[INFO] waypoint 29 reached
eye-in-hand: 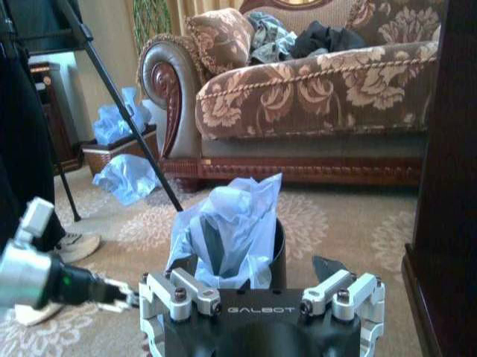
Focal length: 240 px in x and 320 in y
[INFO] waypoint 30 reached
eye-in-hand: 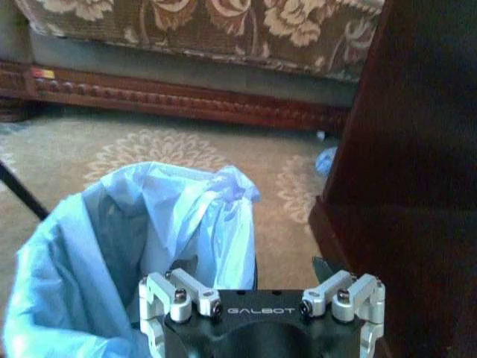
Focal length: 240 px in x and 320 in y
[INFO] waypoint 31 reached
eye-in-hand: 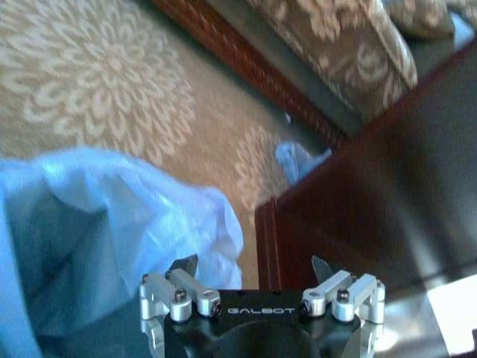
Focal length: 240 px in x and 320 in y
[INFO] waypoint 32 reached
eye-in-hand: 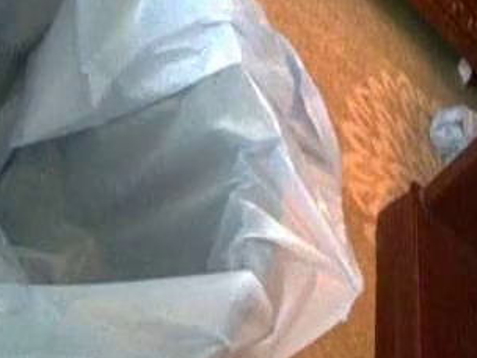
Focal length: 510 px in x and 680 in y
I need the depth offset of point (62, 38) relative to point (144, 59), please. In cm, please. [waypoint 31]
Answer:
-13.5
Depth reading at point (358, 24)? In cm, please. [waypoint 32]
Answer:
91.3
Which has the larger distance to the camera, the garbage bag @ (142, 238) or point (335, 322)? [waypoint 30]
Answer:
garbage bag @ (142, 238)
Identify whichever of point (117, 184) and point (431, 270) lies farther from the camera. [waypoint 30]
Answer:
point (431, 270)
